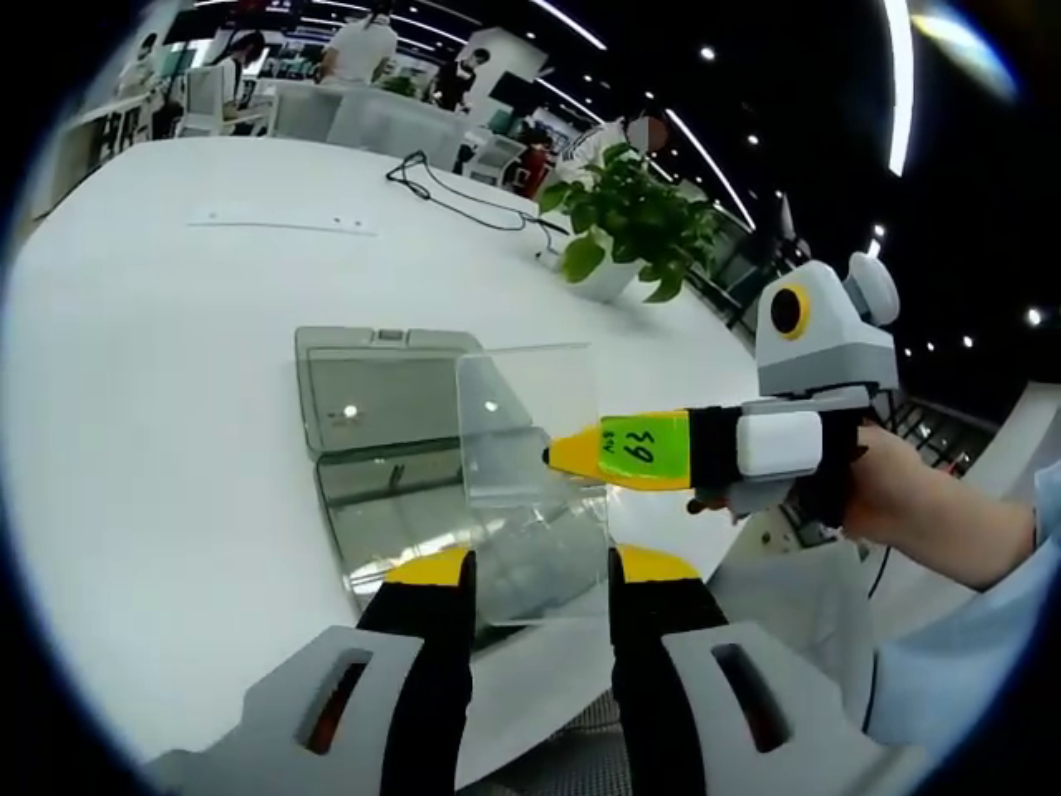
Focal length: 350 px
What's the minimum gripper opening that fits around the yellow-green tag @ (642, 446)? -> Best guess: 0.8 inches.
